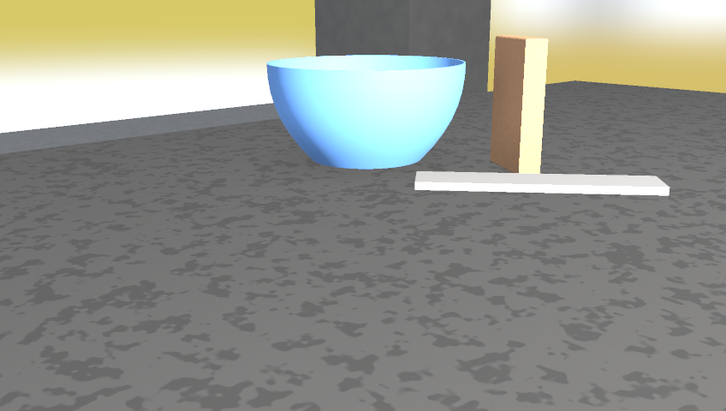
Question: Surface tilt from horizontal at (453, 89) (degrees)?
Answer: Around 81°

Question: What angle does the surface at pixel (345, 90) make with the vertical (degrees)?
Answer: Around 8°

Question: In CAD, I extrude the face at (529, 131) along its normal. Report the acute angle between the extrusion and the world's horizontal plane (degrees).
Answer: Around 0°

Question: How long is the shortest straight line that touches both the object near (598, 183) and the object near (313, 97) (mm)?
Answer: Around 26 mm

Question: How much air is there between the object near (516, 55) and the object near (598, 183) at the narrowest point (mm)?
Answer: Around 13 mm

